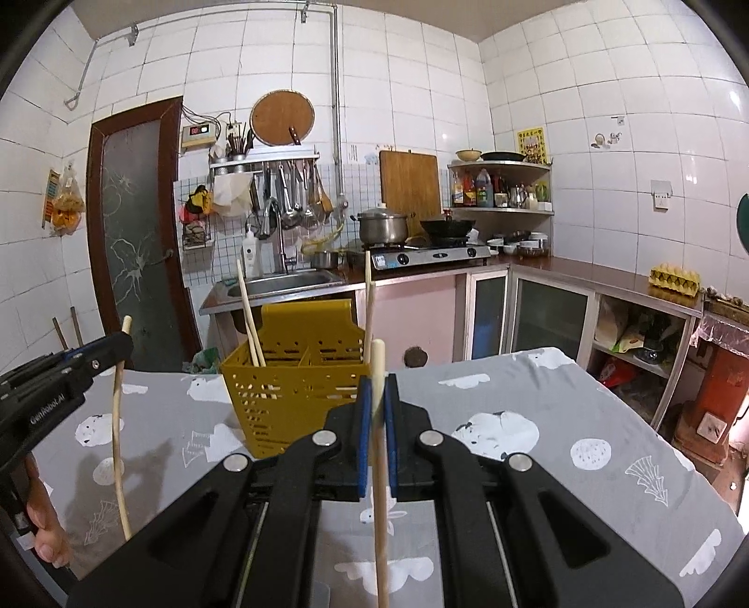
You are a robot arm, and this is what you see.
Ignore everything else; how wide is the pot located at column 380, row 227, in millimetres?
229 mm

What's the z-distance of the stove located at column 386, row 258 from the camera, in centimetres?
123.8 cm

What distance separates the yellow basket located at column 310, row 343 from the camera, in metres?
0.321 m

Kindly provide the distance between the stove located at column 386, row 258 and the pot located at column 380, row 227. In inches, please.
7.3 in

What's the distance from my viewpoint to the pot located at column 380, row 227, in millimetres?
1320 mm

